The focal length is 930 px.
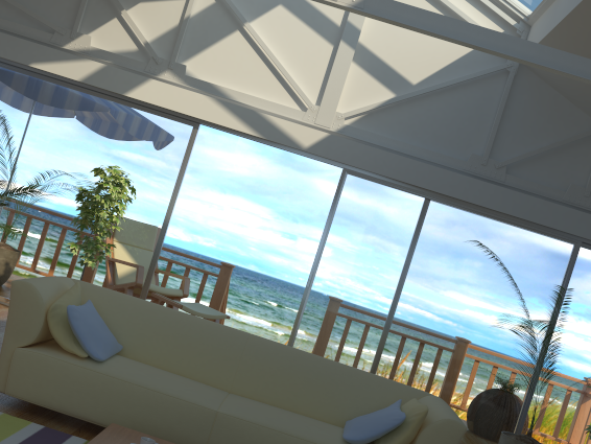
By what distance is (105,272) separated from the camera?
25.8 feet

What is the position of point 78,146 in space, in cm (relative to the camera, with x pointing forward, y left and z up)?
(792, 186, 64)

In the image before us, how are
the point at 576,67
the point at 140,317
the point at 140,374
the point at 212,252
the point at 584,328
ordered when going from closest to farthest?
the point at 576,67 < the point at 140,374 < the point at 140,317 < the point at 584,328 < the point at 212,252

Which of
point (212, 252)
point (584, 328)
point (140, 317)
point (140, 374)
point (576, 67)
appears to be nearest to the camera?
point (576, 67)

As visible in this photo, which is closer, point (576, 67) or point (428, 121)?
point (576, 67)

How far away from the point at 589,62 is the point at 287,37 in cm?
436

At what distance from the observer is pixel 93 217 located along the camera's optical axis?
713 centimetres

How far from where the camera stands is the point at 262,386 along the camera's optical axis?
207 inches

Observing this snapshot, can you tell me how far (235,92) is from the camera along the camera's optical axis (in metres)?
7.81

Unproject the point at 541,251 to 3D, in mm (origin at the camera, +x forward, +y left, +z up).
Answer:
(7716, -2035, -244)

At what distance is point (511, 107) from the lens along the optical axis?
7.79m

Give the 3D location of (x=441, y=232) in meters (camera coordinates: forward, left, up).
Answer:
(7.75, -1.21, -0.09)

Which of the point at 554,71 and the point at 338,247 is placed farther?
the point at 338,247

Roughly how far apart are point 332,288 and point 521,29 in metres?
2.65

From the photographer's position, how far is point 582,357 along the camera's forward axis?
25.4 feet

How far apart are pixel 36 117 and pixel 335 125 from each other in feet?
8.44

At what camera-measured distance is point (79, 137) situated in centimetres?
792

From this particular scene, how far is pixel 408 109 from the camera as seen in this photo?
7.82 metres

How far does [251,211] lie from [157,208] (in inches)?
257

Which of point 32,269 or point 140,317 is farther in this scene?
point 32,269

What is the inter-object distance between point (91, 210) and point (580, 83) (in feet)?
12.8

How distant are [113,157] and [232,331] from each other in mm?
2990

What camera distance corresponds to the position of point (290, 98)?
7.85 meters
